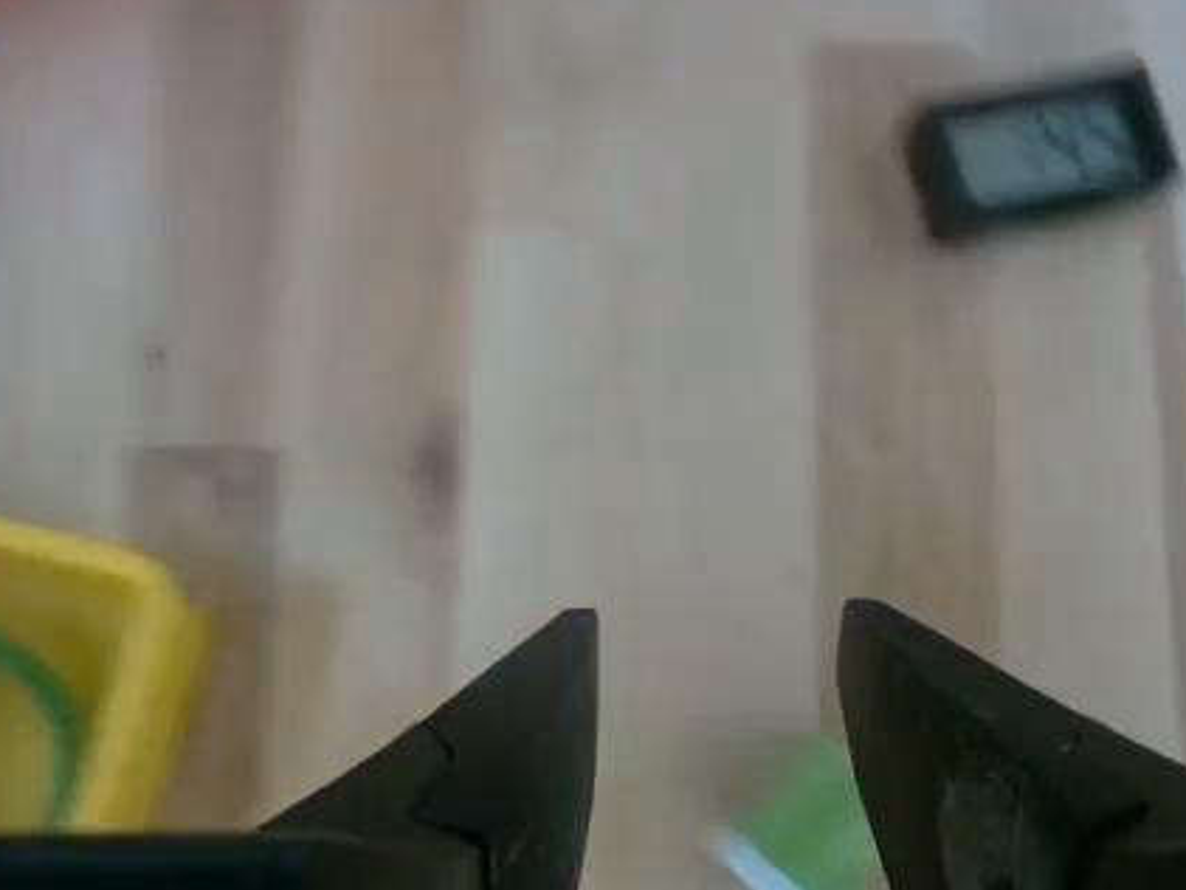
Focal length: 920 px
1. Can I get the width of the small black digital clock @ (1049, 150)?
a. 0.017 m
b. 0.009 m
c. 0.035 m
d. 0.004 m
c
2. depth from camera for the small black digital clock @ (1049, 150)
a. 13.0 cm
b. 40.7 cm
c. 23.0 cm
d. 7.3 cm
c
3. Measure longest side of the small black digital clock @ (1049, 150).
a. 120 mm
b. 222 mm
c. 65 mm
c
